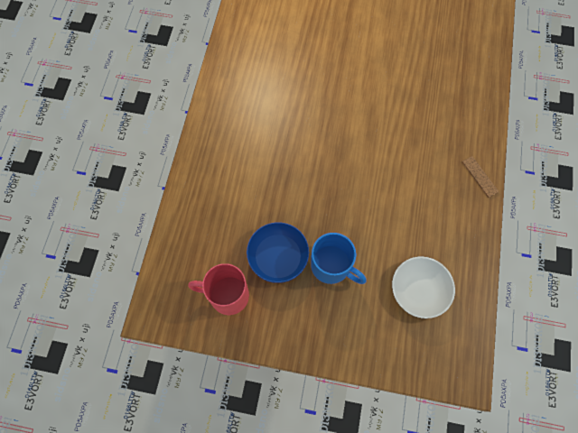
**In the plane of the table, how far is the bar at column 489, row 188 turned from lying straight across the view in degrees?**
61°.

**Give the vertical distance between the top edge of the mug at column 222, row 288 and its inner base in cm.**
9cm.

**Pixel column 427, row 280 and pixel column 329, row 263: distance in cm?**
19cm.

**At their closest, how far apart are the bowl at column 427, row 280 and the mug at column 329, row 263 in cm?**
5cm.

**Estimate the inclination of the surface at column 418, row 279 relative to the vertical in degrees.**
89°.

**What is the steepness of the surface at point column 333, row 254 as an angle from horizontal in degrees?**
0°.

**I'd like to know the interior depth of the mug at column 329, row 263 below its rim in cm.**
7cm.

